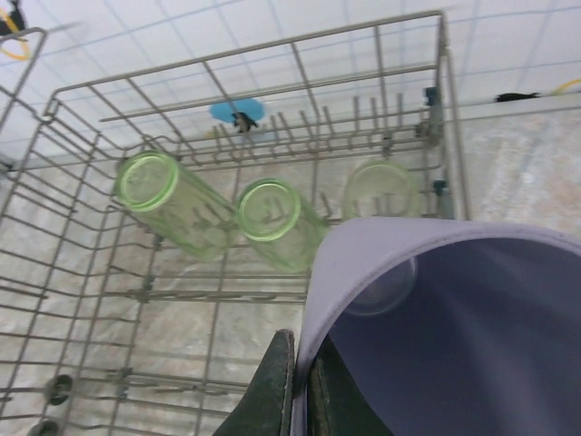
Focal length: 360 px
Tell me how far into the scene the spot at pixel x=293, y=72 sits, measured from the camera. 472 mm
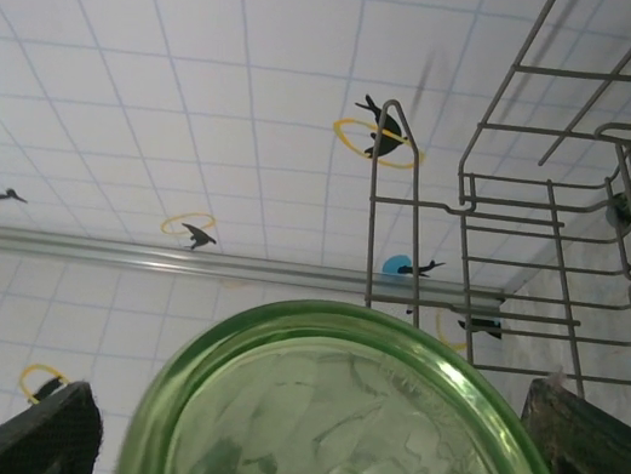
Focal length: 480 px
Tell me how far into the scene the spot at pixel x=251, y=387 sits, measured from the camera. 95 mm
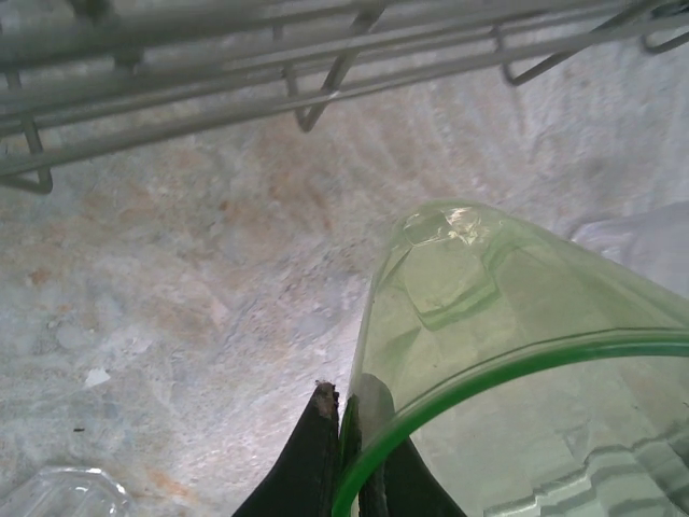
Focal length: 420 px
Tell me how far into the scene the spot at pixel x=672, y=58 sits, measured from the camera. 274 mm
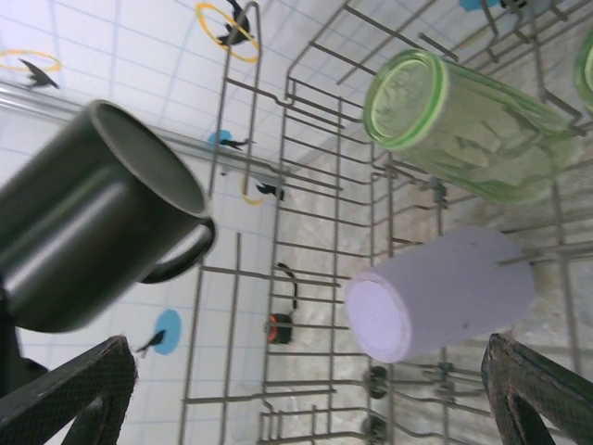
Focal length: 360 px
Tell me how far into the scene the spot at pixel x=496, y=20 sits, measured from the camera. 399 mm
